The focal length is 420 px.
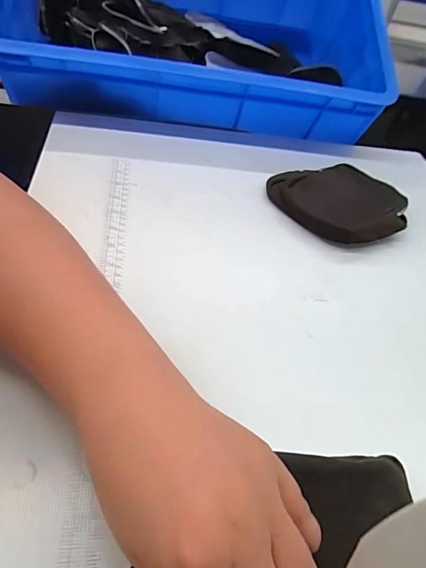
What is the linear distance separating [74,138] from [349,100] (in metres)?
0.362

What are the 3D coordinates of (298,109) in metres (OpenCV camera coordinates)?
(0.117, -0.238, 0.569)

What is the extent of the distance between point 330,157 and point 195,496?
526mm

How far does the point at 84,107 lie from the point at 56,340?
0.424m

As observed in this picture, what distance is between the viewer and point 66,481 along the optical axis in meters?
0.245

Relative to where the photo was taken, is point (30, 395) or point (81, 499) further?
point (30, 395)

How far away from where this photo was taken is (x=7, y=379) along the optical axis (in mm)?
282

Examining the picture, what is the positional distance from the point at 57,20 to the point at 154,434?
634mm

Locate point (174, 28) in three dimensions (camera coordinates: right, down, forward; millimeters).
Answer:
(-56, -369, 601)

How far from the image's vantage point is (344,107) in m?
0.562

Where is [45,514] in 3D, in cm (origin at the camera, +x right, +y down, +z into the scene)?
(-9.4, 12.9, 23.4)

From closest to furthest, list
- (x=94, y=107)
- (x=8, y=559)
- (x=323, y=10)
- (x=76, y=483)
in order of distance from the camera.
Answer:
(x=8, y=559), (x=76, y=483), (x=94, y=107), (x=323, y=10)

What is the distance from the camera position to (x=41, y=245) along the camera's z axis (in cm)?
27.0

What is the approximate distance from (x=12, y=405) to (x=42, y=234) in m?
0.114

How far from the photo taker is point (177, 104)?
0.550m

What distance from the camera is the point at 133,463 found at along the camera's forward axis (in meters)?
0.187

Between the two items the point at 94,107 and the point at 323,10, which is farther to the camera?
the point at 323,10

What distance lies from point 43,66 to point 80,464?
45.4 cm

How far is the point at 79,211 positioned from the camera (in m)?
0.420

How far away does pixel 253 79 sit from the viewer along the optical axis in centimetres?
51.9

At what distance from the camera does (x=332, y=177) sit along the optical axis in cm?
51.2

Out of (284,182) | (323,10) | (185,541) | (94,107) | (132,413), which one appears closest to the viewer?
(185,541)
